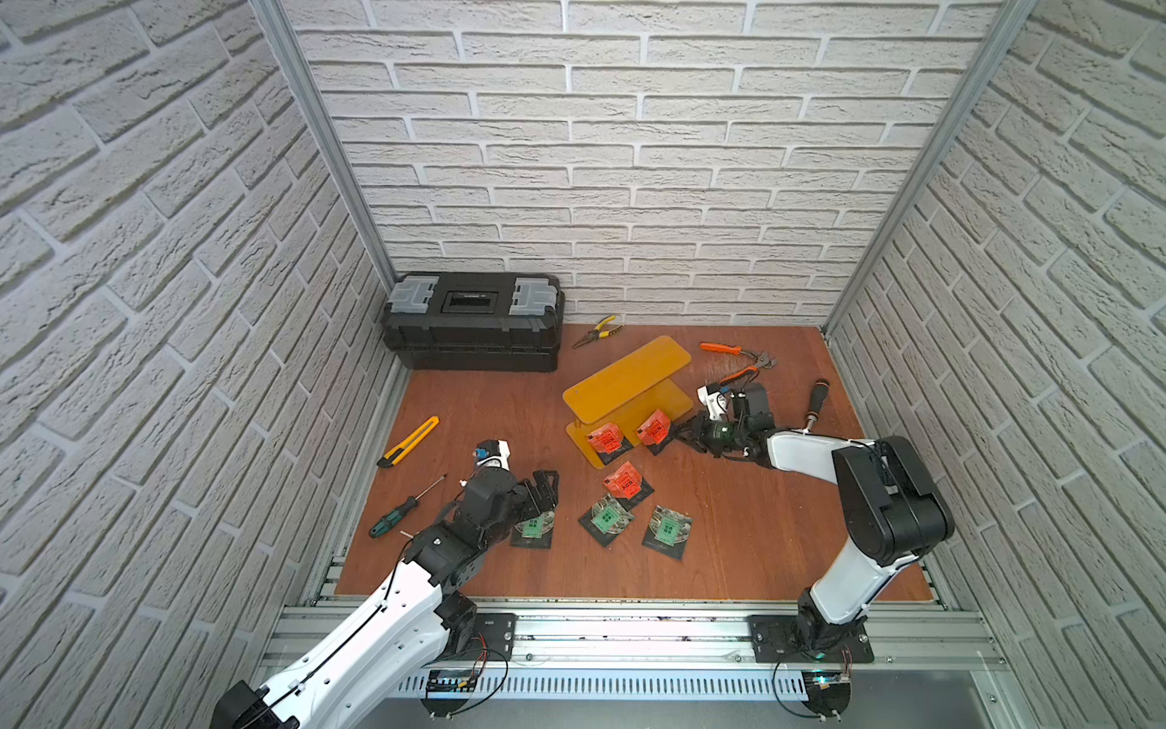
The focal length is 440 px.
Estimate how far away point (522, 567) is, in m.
0.835
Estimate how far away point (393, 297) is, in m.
1.038
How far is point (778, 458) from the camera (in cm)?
69.8
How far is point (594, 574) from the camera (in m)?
0.828
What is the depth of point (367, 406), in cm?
105.2
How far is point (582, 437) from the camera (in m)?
1.001
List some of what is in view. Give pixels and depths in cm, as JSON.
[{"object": "red tea bag", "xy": [625, 485], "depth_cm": 93.3}, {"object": "red tea bag large", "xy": [606, 440], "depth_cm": 98.8}, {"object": "black plastic toolbox", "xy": [432, 322], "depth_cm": 100.0}, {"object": "orange black pliers", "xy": [763, 360], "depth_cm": 114.8}, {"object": "green handled screwdriver", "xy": [390, 517], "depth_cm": 86.5}, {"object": "yellow black pliers", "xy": [597, 333], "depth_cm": 120.4}]
